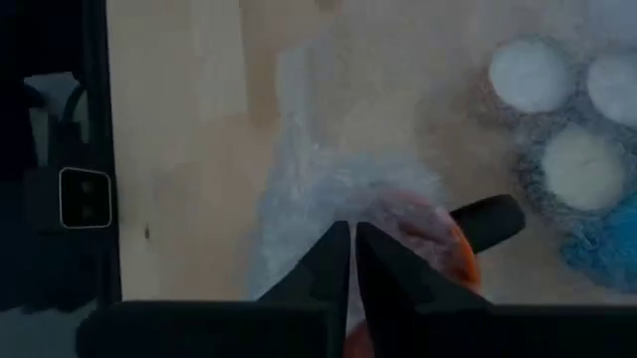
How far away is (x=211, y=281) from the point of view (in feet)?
0.82

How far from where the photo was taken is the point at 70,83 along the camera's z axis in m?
0.28

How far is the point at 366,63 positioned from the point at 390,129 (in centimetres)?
6.0

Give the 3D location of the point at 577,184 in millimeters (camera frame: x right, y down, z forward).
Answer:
(173, 3, 214)

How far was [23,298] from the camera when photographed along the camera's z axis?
0.851ft

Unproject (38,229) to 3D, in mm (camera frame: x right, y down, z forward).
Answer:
(-186, 32, 211)

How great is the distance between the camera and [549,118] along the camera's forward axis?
0.22 m

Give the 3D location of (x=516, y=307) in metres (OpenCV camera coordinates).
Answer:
(0.022, 0.014, 0.035)

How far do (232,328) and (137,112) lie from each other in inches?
11.40

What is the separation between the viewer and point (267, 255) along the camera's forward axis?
9.88 inches

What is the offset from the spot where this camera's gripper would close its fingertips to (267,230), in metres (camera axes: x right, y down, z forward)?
(-0.052, 0.021, 0.144)

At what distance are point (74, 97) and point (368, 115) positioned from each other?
0.25 m

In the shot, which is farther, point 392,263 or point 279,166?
point 279,166

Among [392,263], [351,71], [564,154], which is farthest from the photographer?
[351,71]

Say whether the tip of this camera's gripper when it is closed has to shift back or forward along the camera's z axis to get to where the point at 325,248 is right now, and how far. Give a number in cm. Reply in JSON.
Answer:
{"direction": "back", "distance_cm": 2.7}

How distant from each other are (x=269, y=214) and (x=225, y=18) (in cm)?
17.5

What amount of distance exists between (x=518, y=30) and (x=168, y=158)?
12.11 inches

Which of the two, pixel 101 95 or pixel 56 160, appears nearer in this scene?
pixel 56 160

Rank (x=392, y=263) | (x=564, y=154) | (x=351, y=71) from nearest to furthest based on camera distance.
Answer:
(x=392, y=263), (x=564, y=154), (x=351, y=71)

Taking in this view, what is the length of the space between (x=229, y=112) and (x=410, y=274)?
0.767ft

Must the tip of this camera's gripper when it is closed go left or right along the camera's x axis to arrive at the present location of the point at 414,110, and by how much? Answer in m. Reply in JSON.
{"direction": "right", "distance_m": 0.066}

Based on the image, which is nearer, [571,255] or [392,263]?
[392,263]

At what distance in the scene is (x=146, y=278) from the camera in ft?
0.83

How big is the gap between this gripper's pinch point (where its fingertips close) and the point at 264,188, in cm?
15.9

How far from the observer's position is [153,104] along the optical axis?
0.27m

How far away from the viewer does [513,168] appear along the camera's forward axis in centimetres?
24.6

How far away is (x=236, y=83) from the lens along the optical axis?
271mm
